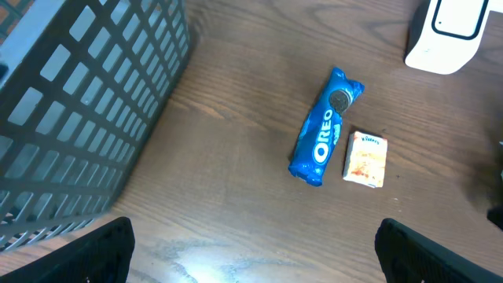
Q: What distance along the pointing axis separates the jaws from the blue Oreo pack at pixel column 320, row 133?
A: That'd be 28.2 cm.
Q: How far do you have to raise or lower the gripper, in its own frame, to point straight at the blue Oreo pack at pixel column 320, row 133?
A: You'd move 8.5 cm down.
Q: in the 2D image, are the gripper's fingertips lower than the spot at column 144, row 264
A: No.
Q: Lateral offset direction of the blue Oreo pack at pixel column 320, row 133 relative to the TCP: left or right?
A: Right!
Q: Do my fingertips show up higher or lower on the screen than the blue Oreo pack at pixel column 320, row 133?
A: The fingertips are lower in the 2D image.
